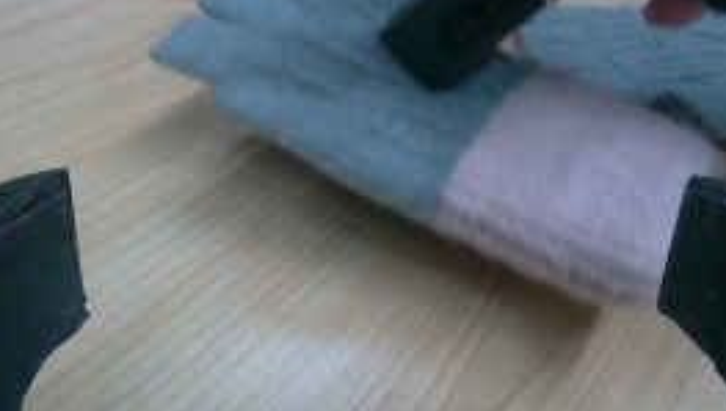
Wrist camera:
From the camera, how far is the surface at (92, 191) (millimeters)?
191 millimeters.

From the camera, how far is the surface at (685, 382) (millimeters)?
150 millimeters.

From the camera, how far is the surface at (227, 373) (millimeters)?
145 millimeters.

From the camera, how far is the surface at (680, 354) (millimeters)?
156 millimeters.

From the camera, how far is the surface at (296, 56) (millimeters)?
182 millimeters.

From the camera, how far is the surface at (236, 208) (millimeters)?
189 millimeters.

